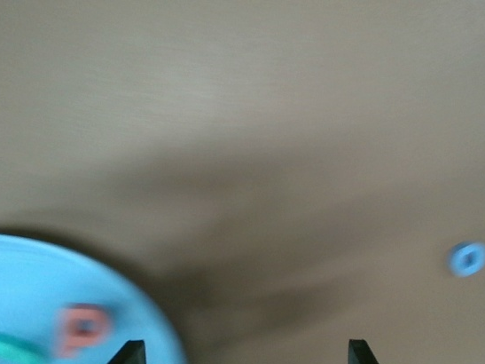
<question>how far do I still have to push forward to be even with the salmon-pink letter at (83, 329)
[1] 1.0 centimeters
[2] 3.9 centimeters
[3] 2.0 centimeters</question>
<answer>[2]</answer>
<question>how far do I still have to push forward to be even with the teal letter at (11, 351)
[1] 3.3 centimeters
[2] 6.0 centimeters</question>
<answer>[1]</answer>
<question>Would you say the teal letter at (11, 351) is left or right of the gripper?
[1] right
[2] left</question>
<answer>[2]</answer>
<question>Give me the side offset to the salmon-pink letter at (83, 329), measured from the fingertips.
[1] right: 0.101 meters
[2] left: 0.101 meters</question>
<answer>[2]</answer>
